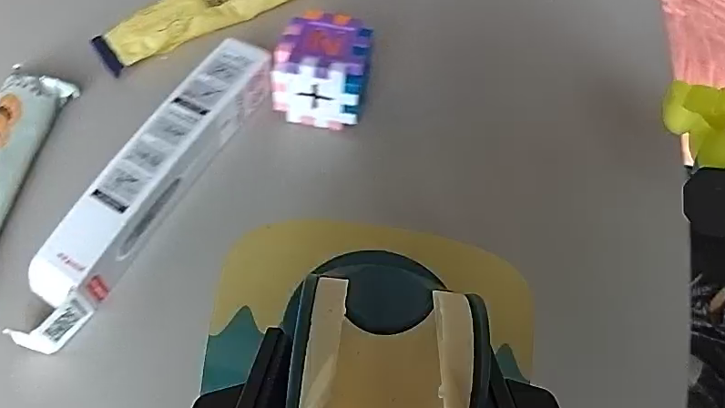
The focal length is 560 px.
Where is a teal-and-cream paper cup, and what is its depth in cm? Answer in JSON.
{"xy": [375, 397], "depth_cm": 8.8}
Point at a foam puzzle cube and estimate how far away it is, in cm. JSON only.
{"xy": [322, 83], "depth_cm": 24.4}
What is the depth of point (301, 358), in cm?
8.9
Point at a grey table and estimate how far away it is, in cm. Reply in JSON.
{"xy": [466, 24], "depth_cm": 31.9}
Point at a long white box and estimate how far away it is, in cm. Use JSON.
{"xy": [157, 178], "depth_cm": 21.5}
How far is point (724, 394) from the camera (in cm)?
49.8
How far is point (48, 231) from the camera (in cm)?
22.7
